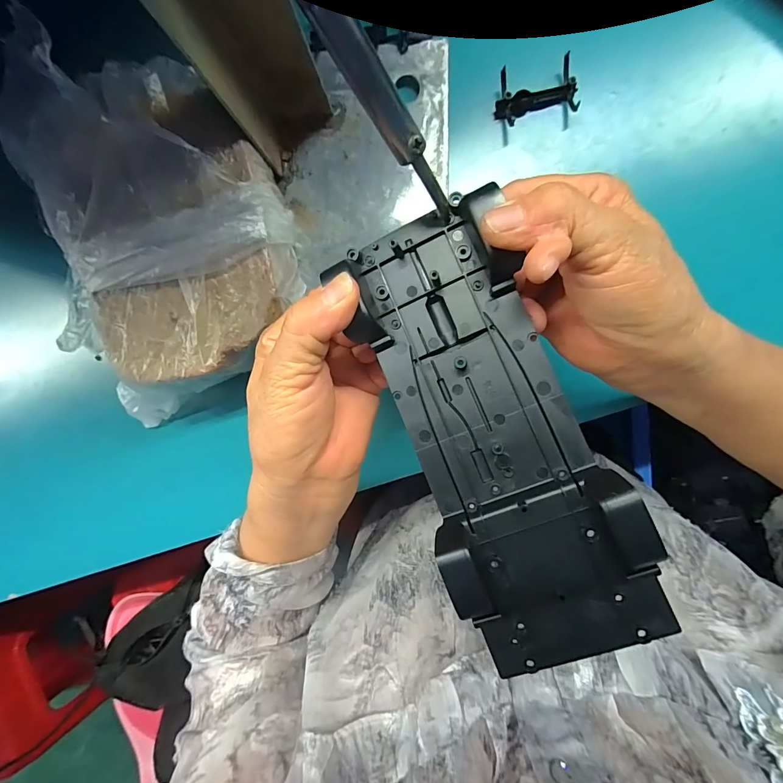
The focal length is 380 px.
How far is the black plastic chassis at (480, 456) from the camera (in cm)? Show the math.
Endpoints: (400, 227), (596, 656)
True size ≈ 19.6 cm
Size in pixels = √((596 - 400)² + (656 - 227)²) = 472 px
Distance = focal length × true size / size in pixels = 380 × 19.6 / 472 = 15.8 cm
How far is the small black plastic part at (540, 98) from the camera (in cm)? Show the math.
Endpoints: (494, 105), (577, 86)
True size ≈ 5.6 cm
Size in pixels = √((577 - 494)² + (105 - 86)²) = 85 px
Distance = focal length × true size / size in pixels = 380 × 5.6 / 85 = 25.0 cm
